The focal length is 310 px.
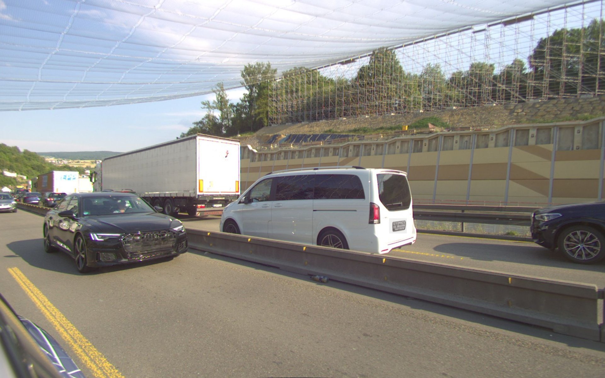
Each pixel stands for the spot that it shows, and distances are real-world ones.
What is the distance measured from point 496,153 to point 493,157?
0.62 metres

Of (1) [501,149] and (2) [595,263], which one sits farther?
(1) [501,149]

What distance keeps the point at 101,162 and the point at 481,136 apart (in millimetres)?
50683

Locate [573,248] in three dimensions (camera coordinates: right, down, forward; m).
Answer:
(5.39, 1.15, 6.15)

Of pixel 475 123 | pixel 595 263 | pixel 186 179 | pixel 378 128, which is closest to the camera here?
pixel 595 263

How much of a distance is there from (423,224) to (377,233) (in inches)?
49.4

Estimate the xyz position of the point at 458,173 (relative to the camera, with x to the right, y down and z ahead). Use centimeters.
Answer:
(2540, -229, 4973)

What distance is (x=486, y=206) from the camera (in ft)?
32.4

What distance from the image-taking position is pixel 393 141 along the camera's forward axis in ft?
191

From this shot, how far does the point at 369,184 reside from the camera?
5786 mm

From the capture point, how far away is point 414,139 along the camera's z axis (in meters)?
55.2

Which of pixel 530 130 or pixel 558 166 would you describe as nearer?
pixel 558 166

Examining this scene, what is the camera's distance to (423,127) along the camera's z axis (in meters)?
66.8

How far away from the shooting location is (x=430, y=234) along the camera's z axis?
642 cm

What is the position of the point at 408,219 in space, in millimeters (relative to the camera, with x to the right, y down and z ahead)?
(1932, 537, 5496)

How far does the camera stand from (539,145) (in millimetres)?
43484

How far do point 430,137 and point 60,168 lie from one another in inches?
2120

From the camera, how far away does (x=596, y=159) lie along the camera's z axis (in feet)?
130

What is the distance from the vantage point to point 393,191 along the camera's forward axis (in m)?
5.37

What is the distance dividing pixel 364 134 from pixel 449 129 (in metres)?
25.0

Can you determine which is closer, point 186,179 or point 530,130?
point 186,179

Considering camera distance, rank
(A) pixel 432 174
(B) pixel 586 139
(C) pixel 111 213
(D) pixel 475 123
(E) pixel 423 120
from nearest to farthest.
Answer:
1. (C) pixel 111 213
2. (B) pixel 586 139
3. (A) pixel 432 174
4. (D) pixel 475 123
5. (E) pixel 423 120

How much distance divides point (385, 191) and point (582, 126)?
168ft
